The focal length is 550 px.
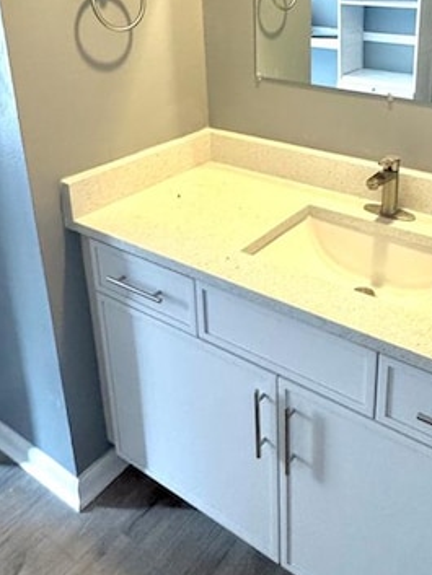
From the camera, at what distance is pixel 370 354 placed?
107 cm

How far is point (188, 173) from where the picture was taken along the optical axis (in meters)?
1.73

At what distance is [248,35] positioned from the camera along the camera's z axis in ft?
4.92

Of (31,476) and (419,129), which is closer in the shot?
(419,129)

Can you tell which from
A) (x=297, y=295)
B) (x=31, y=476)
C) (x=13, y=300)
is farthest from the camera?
(x=31, y=476)

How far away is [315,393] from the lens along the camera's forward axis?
121 cm

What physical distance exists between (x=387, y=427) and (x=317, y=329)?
225 millimetres

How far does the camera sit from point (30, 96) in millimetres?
1289

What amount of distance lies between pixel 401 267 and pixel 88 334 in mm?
886

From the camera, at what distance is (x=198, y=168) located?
1.76 meters

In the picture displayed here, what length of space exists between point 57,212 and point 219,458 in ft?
2.42

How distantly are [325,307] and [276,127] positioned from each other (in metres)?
0.72

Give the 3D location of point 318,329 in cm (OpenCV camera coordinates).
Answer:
(21, 7, 112)

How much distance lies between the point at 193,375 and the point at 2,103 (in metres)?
0.80

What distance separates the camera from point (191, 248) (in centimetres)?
133

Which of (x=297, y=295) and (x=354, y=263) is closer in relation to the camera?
(x=297, y=295)

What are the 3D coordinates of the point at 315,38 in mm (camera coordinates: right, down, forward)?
(270, -684, 1375)

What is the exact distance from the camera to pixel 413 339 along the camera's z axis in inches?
39.0

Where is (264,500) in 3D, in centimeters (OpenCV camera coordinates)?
(13, 47, 148)

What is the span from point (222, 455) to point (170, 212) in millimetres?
614

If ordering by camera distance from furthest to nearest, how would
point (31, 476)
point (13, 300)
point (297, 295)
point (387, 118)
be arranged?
point (31, 476) → point (13, 300) → point (387, 118) → point (297, 295)

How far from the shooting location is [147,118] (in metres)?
1.57

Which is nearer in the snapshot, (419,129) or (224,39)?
(419,129)
